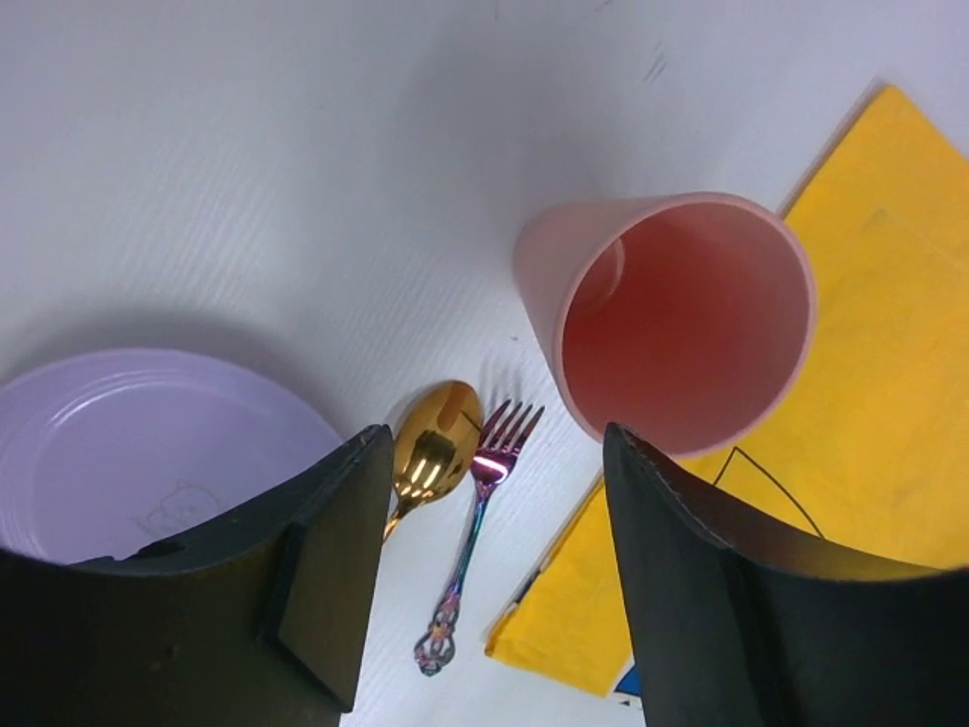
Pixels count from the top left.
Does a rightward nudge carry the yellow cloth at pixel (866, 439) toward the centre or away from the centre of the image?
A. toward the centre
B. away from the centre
B
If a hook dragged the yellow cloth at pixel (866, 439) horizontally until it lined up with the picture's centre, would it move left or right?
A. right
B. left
B
